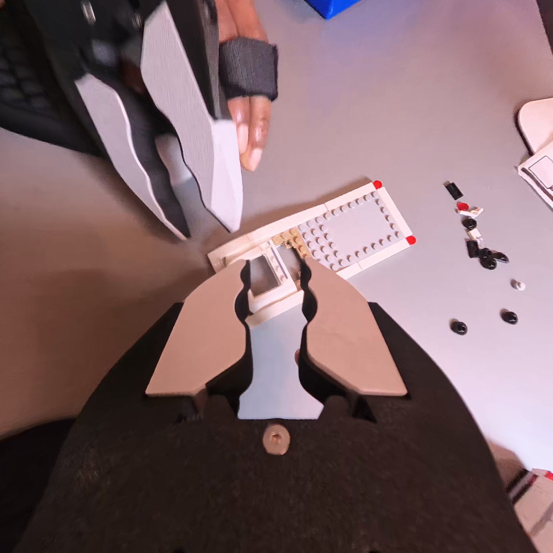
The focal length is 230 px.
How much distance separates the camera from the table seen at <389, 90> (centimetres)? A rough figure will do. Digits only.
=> 24
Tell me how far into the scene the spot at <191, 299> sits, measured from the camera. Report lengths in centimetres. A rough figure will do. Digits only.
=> 10
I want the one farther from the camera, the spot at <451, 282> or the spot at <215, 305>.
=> spot at <451, 282>
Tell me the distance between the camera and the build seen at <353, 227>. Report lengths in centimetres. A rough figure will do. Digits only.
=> 20
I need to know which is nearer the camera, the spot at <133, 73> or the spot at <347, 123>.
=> spot at <133, 73>
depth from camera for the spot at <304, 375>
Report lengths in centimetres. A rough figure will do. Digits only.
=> 7
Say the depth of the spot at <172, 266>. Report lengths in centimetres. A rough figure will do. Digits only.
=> 18
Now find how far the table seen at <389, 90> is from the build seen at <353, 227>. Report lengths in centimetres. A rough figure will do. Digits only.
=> 16
